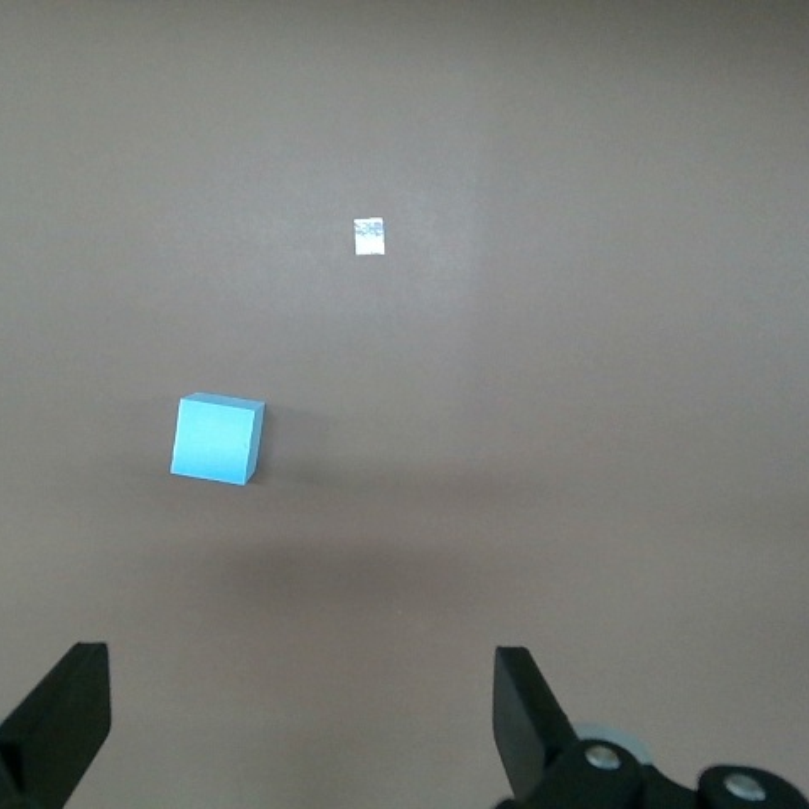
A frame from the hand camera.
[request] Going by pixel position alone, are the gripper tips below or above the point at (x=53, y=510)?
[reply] In the picture, the gripper tips are below the point at (x=53, y=510).
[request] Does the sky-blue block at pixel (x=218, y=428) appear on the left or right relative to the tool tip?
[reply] I'm going with left.
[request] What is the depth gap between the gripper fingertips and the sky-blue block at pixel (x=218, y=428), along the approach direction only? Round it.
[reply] Roughly 35cm ahead of the tips.
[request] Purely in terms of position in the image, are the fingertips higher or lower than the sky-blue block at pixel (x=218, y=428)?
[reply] The fingertips are lower in the image.
